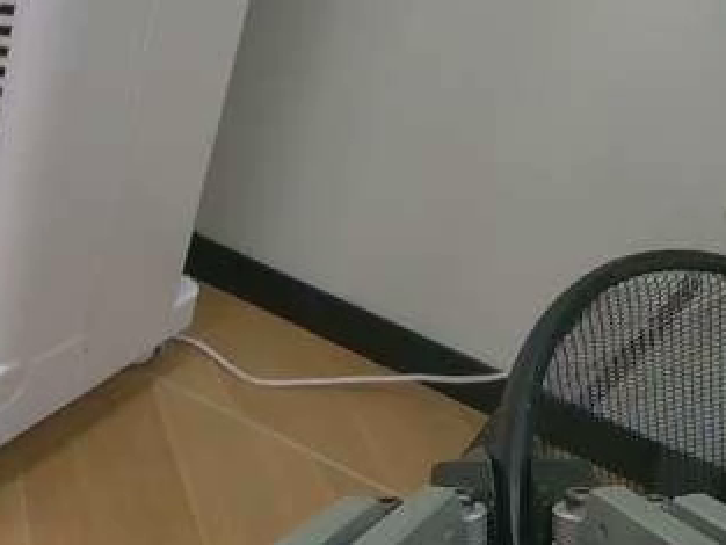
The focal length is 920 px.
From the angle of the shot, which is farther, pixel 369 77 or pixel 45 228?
pixel 369 77

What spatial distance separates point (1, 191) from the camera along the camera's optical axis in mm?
666

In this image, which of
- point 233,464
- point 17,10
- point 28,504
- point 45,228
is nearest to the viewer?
point 17,10

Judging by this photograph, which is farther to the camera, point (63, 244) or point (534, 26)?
point (534, 26)

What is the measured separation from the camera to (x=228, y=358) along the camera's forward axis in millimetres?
1108

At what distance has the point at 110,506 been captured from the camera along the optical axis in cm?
83.2

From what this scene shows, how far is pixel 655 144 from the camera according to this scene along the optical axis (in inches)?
38.75

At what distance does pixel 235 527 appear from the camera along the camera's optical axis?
2.782 ft

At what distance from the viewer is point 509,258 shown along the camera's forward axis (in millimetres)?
1089

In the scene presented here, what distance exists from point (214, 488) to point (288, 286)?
37.6cm

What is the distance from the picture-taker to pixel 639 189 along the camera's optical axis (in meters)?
1.00

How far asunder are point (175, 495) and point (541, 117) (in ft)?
1.84

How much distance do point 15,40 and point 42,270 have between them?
0.18 metres

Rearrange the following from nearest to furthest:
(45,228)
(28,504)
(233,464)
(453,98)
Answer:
(45,228) < (28,504) < (233,464) < (453,98)

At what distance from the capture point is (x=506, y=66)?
3.362ft

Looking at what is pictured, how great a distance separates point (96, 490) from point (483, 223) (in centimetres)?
52.0

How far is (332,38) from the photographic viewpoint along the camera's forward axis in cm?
109.8

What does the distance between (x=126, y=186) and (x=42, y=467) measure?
0.888 ft

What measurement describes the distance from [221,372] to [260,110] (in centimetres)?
33.3

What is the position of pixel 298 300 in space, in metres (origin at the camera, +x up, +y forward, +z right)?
(-0.037, 1.213, -0.082)

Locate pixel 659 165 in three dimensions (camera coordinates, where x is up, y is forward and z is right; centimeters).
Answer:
(11.9, 98.8, 33.2)

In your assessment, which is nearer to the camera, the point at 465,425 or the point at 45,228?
the point at 45,228

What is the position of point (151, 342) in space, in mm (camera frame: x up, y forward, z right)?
(-71, 958, -212)
